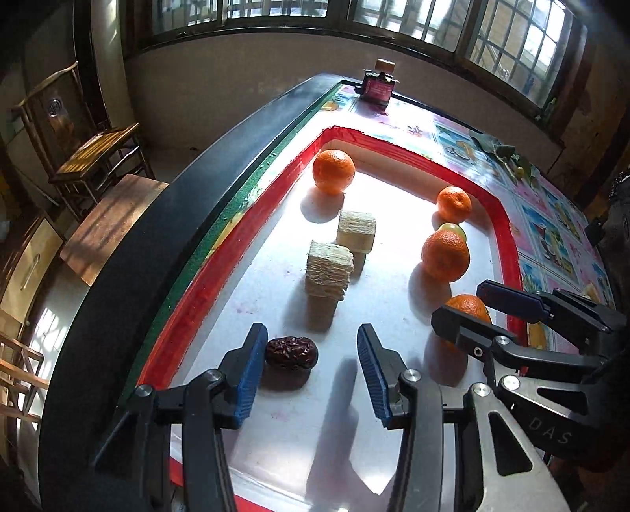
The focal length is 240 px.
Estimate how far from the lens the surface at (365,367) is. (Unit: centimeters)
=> 9.7 centimeters
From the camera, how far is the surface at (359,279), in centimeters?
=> 15.8 centimeters
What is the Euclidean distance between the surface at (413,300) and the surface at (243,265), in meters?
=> 0.116 meters
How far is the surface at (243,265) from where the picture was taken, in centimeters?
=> 15.3 centimeters
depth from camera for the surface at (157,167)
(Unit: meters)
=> 1.327 meters
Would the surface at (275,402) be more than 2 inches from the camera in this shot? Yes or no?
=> yes
